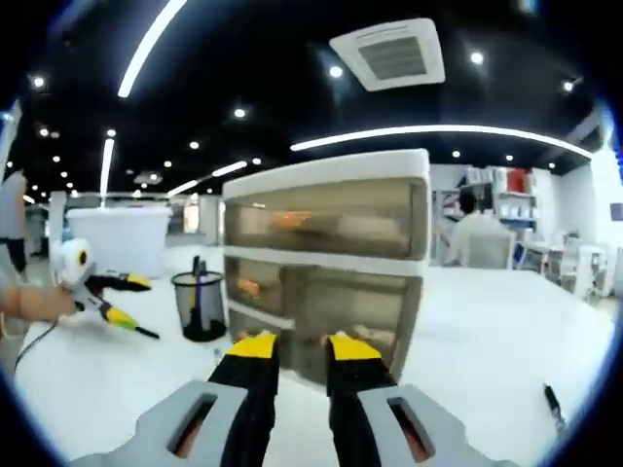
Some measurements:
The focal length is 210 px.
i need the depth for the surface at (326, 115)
2.69 meters
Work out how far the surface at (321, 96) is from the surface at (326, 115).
0.46 meters
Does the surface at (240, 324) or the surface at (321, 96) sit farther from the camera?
the surface at (321, 96)
